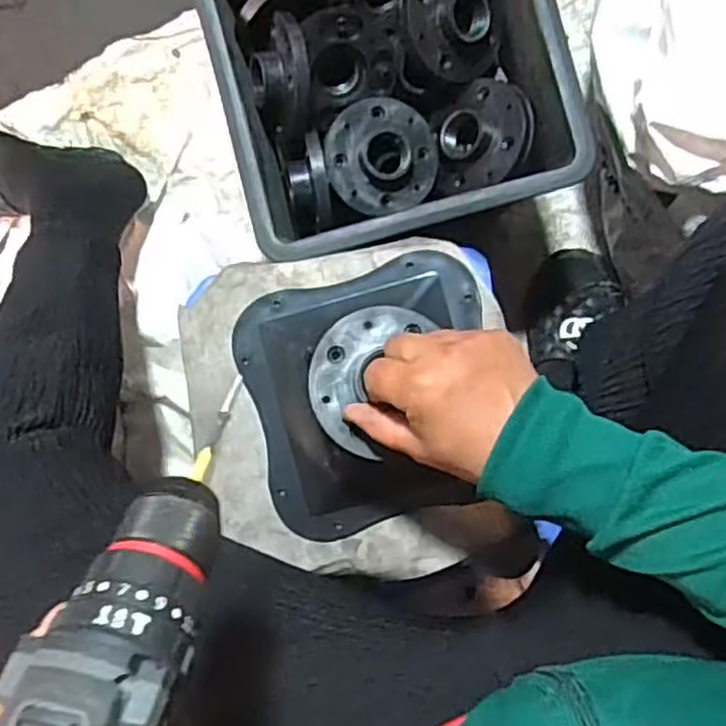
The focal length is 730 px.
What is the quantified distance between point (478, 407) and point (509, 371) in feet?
0.090

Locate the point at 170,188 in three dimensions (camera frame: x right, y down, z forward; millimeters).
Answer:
(-208, -188, 778)

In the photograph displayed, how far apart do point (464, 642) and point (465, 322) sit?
21.5 centimetres

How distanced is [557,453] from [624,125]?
1.076ft

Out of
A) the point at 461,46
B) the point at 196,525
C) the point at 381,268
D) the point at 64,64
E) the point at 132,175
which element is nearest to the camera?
the point at 196,525

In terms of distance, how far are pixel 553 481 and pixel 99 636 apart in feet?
0.756

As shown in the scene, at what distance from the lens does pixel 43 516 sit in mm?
458

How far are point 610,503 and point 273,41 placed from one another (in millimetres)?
430

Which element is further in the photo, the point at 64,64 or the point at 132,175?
the point at 64,64

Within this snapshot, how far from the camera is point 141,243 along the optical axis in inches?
31.21

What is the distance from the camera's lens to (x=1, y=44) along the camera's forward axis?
2.664 ft

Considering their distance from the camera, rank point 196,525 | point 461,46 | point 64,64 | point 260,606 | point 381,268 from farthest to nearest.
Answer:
1. point 64,64
2. point 461,46
3. point 381,268
4. point 260,606
5. point 196,525

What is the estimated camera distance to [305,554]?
1.768 feet

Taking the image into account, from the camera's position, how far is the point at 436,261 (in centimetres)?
53.0

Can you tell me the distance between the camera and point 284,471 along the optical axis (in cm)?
53.9

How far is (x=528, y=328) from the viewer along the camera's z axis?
2.551 feet

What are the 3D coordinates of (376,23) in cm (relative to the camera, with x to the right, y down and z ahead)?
(1.0, -27.5, 59.1)

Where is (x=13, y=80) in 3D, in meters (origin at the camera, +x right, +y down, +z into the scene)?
(-0.399, -0.323, 0.816)

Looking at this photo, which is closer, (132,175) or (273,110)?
(273,110)

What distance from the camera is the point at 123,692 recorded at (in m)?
0.220

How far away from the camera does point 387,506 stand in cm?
53.8

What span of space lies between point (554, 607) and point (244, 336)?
279mm
